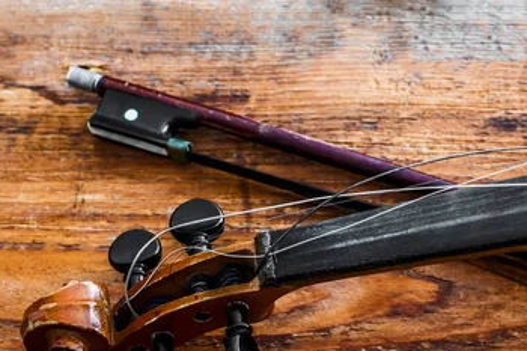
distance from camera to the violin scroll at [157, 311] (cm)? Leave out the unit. 55.3
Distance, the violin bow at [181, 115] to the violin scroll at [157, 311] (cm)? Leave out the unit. 11.9
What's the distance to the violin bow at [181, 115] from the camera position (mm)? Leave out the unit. 634
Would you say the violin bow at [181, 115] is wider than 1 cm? yes
